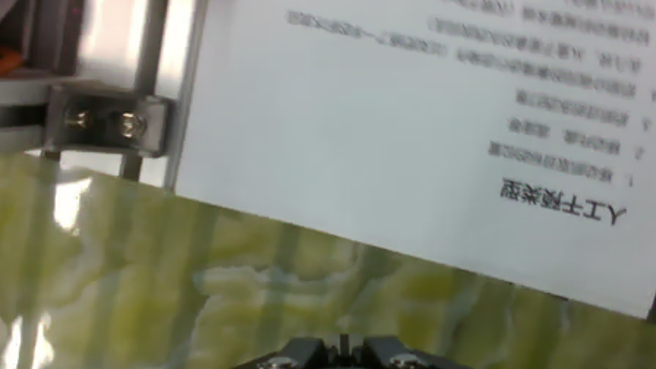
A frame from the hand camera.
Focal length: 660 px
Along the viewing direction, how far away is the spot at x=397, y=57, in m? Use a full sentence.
In this image, the depth of the spot at x=397, y=57 is roughly 0.287 meters.
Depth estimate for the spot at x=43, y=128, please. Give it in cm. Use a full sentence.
The distance from the camera to the spot at x=43, y=128 is 26.4 centimeters.
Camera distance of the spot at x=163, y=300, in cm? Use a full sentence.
The z-distance from the camera to the spot at x=163, y=300 is 32.6 centimeters.
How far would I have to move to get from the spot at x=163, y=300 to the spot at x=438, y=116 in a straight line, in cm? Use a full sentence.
The spot at x=163, y=300 and the spot at x=438, y=116 sit about 15.9 centimeters from each other.
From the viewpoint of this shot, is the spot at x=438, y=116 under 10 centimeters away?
nope
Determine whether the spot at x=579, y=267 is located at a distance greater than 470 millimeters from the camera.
nope
